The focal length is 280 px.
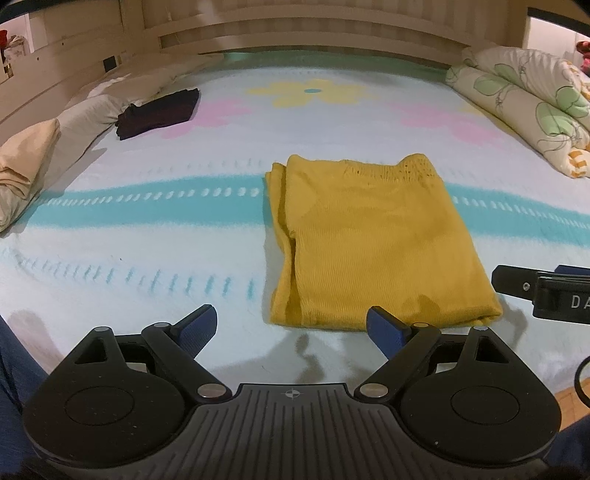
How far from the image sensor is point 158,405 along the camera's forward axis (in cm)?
5.1

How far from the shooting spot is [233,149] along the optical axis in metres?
0.42

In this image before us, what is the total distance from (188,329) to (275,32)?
51.77 inches

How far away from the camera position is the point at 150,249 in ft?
0.89

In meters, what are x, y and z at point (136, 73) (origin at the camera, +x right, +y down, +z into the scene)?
(-0.575, -0.640, 0.741)

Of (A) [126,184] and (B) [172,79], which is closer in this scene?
(A) [126,184]

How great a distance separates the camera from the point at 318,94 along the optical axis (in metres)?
0.62

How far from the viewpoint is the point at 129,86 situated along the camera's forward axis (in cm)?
65.1

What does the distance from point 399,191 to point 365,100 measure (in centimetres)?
44.4

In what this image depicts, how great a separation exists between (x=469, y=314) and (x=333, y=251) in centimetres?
12.7

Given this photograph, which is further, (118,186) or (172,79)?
(172,79)

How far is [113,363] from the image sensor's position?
0.206 ft

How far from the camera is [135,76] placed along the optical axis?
699mm

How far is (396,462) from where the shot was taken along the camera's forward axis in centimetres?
3.8

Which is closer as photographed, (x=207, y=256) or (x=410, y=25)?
(x=207, y=256)

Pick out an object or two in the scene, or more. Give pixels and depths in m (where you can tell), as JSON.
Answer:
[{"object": "yellow garment", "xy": [375, 240], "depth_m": 0.236}, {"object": "dark folded cloth", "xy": [159, 113], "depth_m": 0.566}, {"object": "bed", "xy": [148, 258], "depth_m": 0.260}, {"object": "flowered quilt", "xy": [524, 103]}, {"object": "beige pillow", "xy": [26, 163]}]

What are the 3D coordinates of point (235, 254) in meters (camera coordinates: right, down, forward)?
(-0.055, 0.007, 0.262)

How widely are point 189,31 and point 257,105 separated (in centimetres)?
88.9
